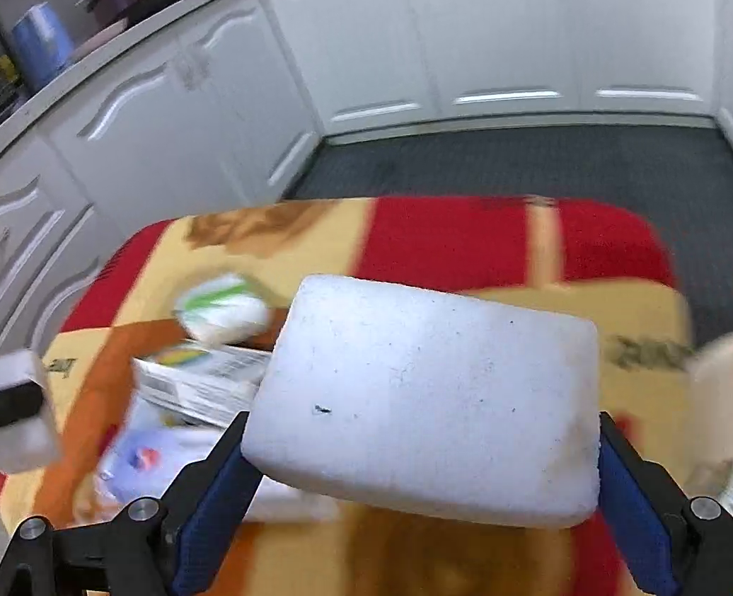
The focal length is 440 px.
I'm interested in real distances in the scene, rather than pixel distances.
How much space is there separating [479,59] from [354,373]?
52.17 inches

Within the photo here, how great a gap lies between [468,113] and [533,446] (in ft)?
4.61

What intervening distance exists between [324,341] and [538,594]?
0.461 feet

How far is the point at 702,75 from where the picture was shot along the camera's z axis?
2.905 ft

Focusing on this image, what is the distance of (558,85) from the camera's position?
1124 mm

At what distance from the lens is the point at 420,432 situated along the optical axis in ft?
0.30

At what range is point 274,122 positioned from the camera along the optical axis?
4.247ft

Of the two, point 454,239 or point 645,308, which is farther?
point 454,239

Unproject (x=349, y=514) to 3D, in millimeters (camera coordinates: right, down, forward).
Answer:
(-10, 104, 193)

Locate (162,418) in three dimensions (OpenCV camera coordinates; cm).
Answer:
(-12.4, 7.1, 23.5)

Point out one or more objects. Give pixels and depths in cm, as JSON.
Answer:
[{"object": "rectangular foam block", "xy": [434, 402], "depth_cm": 9.6}]

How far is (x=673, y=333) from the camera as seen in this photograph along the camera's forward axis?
19.1cm

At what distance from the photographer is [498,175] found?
1.16 metres

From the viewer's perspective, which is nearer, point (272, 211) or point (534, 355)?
point (534, 355)

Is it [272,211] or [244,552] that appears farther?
[272,211]

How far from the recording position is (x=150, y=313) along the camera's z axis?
0.37m

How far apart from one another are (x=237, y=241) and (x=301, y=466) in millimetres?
324

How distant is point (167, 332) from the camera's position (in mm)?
338
